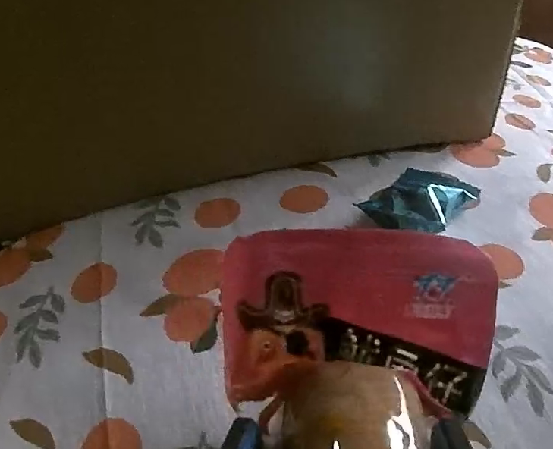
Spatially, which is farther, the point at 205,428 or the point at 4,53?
the point at 4,53

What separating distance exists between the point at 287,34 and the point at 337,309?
122 mm

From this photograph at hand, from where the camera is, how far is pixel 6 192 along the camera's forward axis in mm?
191

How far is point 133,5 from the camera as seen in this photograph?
0.156 m

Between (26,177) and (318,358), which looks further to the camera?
(26,177)

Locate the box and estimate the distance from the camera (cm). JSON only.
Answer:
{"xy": [203, 60], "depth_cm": 17.9}

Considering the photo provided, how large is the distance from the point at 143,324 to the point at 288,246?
0.251 feet

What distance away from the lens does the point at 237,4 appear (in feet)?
0.546

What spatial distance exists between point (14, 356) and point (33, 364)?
0.039 ft

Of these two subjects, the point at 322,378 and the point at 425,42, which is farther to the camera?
the point at 425,42

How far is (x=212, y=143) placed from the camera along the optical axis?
0.679 feet

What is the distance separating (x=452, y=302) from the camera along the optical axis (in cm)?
10.4

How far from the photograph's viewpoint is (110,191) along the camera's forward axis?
0.209 metres

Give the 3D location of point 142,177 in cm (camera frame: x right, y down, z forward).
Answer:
(-6.2, -2.3, 20.9)

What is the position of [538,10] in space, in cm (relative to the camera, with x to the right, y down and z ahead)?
(93.5, -87.0, 144.7)

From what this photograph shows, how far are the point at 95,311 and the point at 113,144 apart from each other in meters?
0.071

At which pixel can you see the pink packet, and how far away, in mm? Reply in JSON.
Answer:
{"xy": [355, 340], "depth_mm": 107}

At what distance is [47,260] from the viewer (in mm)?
194

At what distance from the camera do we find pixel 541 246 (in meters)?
0.177
